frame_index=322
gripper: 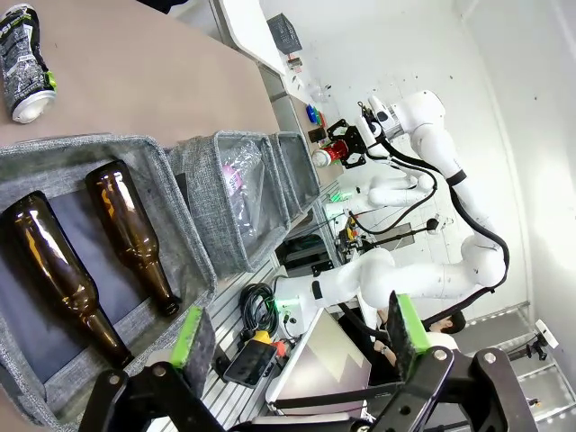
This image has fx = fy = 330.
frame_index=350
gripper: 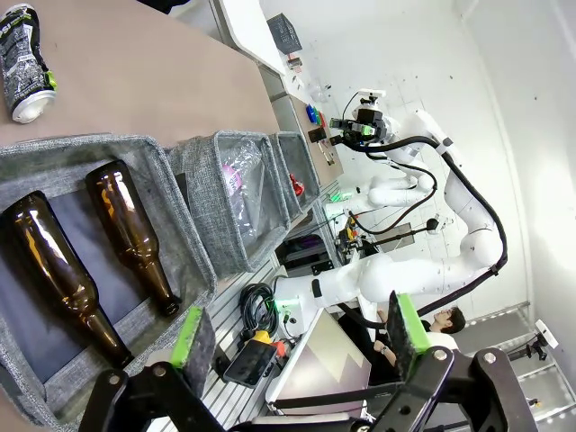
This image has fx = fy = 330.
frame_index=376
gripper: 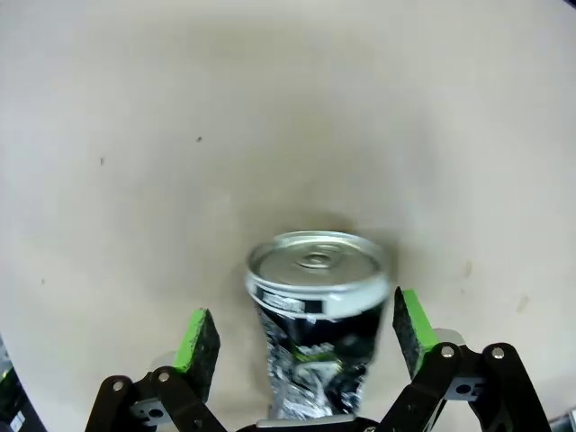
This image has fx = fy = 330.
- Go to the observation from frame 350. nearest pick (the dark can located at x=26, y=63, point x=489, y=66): dark can located at x=26, y=63
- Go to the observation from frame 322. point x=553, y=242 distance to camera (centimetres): 250.4
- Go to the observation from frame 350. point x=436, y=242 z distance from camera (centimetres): 358.3
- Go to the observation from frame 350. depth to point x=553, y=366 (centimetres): 220.7
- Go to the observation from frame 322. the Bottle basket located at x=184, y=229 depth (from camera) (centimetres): 40.1
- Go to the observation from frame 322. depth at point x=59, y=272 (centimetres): 23.9
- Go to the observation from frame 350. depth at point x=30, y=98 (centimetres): 23.7
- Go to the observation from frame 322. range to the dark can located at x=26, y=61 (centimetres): 23.0
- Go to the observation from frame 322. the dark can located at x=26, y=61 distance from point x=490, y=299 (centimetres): 461.4
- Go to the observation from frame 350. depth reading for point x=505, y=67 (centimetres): 229.5
